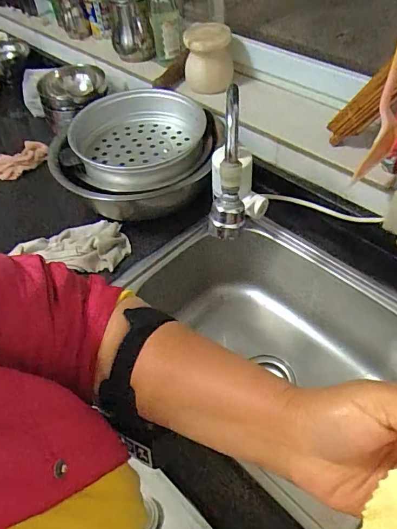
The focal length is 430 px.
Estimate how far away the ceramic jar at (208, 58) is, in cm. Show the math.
Edges: (208, 22), (208, 95)
Physical size ≈ 15.5 cm
Apparent size = 95 - 22 = 73 px
Depth = focal length * physical size / apparent size = 430 * 15.5 / 73 = 91.3 cm
